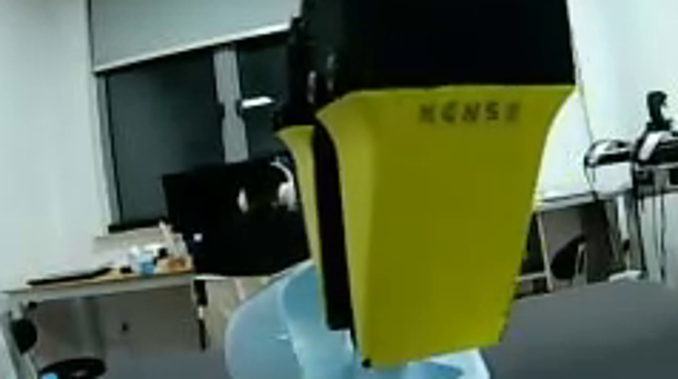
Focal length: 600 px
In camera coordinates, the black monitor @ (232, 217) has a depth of 196.8 centimetres.
